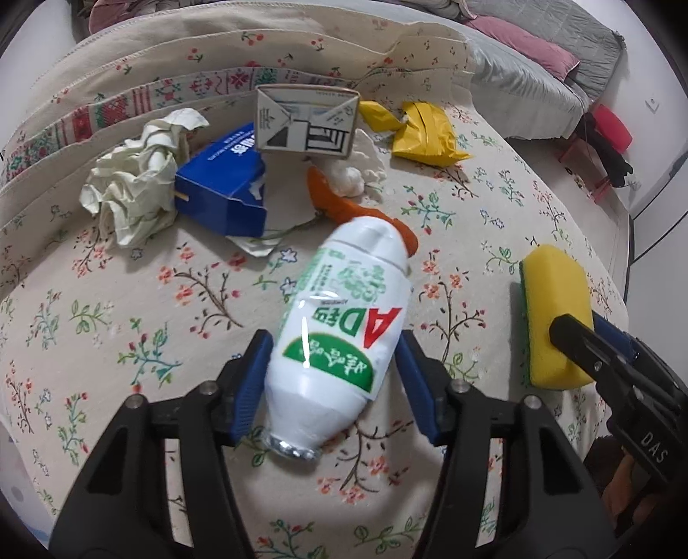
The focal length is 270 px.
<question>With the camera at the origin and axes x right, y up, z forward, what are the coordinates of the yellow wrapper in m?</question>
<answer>[0.076, 0.117, 0.196]</answer>
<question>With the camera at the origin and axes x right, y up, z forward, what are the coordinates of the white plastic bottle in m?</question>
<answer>[0.003, -0.023, 0.106]</answer>
